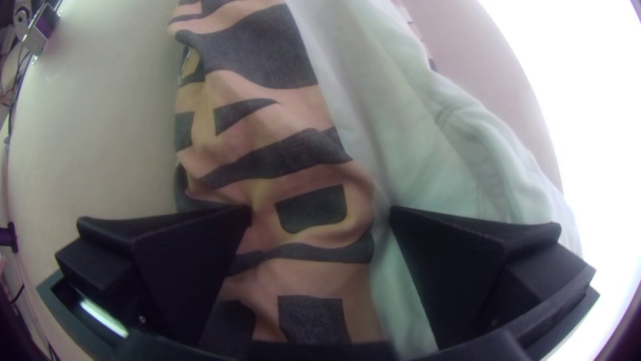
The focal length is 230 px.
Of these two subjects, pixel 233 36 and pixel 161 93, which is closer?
pixel 233 36

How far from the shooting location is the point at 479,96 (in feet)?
0.462

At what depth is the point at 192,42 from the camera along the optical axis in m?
0.088

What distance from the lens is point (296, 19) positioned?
9.9 centimetres

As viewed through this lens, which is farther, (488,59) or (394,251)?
(488,59)

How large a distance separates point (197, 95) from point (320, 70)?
5.8cm

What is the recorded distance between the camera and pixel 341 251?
0.086 metres

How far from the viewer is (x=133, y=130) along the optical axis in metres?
0.113

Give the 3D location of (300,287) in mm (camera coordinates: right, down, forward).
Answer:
(-8, 54, 80)

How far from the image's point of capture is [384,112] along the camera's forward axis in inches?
4.01

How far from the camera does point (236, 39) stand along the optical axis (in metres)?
0.092

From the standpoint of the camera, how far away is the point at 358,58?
0.104 m

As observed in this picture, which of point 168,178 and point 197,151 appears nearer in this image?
point 197,151

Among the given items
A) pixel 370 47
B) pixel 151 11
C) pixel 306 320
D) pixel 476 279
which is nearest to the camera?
pixel 476 279

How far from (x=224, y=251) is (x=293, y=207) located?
0.110 feet

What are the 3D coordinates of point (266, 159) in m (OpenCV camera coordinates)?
(-0.021, 0.002, 0.087)

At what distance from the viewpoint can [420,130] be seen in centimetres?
9.9

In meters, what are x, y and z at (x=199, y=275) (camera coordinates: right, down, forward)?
(-0.041, 0.041, 0.061)

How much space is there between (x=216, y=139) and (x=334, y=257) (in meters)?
0.066

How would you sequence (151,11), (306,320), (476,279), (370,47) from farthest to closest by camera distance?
(151,11)
(370,47)
(306,320)
(476,279)

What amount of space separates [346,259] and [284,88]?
7.5cm

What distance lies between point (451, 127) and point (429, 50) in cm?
8.2

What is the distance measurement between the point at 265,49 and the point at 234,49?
0.014 metres
